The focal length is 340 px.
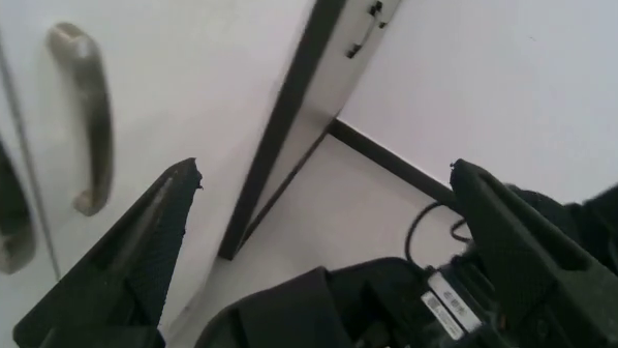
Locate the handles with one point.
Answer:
(98, 118)

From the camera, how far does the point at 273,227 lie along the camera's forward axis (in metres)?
0.983

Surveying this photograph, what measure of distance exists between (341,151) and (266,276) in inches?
21.91

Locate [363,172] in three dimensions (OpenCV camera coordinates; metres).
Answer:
(0.204, -0.007, 1.281)

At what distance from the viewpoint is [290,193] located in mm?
1092

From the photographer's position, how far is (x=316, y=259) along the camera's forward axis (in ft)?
3.198

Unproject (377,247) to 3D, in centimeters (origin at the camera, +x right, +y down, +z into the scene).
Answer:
(22.7, 24.1, 111.9)

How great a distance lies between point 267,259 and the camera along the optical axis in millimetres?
908

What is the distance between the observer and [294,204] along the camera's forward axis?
42.24 inches

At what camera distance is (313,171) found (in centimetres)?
120.0

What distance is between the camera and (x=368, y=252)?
107.7cm

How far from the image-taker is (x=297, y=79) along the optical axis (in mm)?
408
